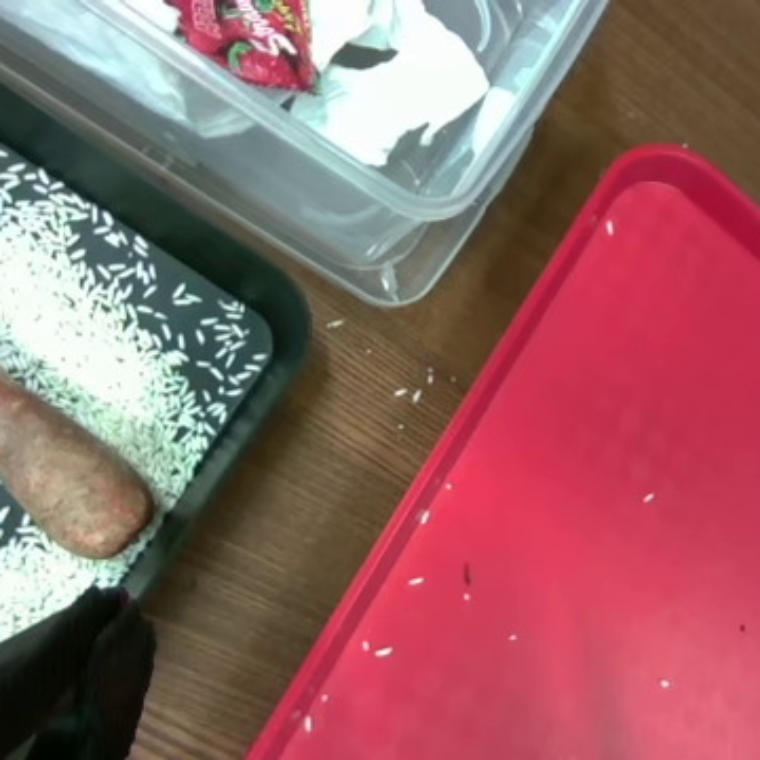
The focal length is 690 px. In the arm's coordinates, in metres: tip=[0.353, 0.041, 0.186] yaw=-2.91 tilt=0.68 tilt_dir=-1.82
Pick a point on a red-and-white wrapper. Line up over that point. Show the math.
Red-and-white wrapper: pixel (248, 32)
Where the gripper would land: (303, 525)
Offset right in the picture ≈ -0.034 m
Offset up in the picture ≈ 0.186 m
Picture right, in the arm's axes = (cos(yaw), sin(yaw)) = (cos(-2.91), sin(-2.91)) = (-0.973, -0.230)
Picture up, in the arm's axes = (-sin(yaw), cos(yaw)) = (0.230, -0.973)
Move = offset right × picture right + offset up × picture up = -0.034 × (-0.973, -0.230) + 0.186 × (0.230, -0.973) = (0.076, -0.173) m
New position = tip + move = (0.353, 0.041) + (0.076, -0.173) = (0.429, -0.132) m
Distance to move = √(0.076² + (-0.173)²) = 0.189 m
Lined up to begin with (within 0.02 m)? 0.189 ≥ 0.02, so no
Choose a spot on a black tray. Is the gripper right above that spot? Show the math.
Black tray: pixel (235, 391)
Where the gripper would land: (303, 525)
Offset right in the picture ≈ -0.030 m
Offset up in the picture ≈ 0.053 m
Picture right, in the arm's axes = (cos(yaw), sin(yaw)) = (cos(-2.91), sin(-2.91)) = (-0.973, -0.230)
Picture up, in the arm's axes = (-sin(yaw), cos(yaw)) = (0.230, -0.973)
Move = offset right × picture right + offset up × picture up = -0.030 × (-0.973, -0.230) + 0.053 × (0.230, -0.973) = (0.041, -0.045) m
New position = tip + move = (0.353, 0.041) + (0.041, -0.045) = (0.394, -0.004) m
Distance to move = √(0.041² + (-0.045)²) = 0.061 m
Lined up (within 0.02 m)? 0.061 ≥ 0.02, so no
